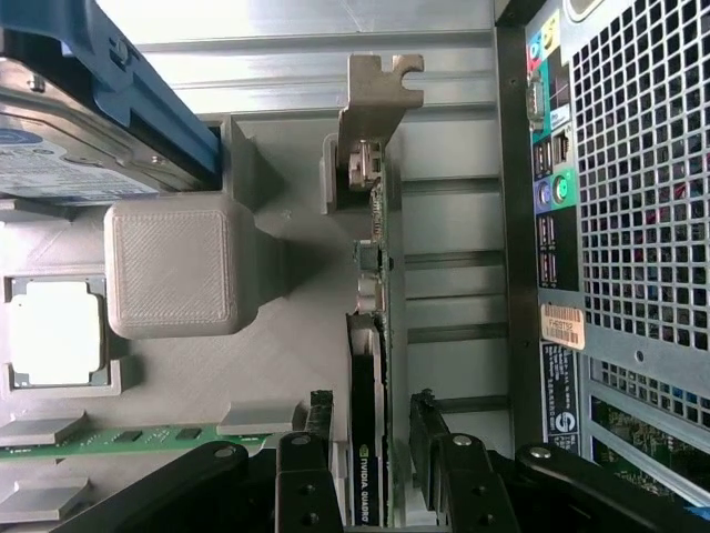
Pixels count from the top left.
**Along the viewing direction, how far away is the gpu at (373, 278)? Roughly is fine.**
about 0.16 m

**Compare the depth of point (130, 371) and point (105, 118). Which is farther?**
point (130, 371)

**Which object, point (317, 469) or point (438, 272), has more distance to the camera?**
point (438, 272)

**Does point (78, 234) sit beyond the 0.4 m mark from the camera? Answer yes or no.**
no

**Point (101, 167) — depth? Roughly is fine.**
about 0.15 m

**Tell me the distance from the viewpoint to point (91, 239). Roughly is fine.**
about 0.22 m

